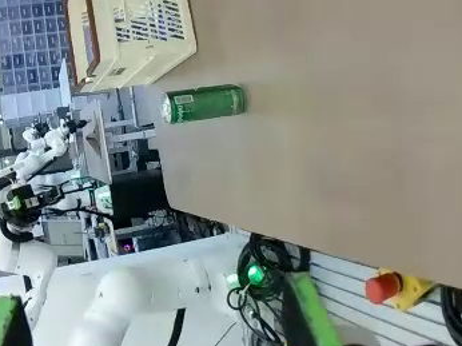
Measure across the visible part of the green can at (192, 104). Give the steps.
Physical size ≈ 13.8 cm
Opposite edges: (163, 109), (244, 97)
Apparent size = sqrt((244 - 163)^2 + (109 - 97)^2) = 82 px
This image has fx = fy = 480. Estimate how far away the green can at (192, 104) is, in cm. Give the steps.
Depth = focal length * physical size / apparent size = 480 * 13.8 / 82 = 80.8 cm
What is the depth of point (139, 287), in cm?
103.3
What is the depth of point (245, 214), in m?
0.855
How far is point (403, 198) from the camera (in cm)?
46.1
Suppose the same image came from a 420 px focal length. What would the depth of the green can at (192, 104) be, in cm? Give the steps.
Depth = focal length * physical size / apparent size = 420 * 13.8 / 82 = 70.7 cm
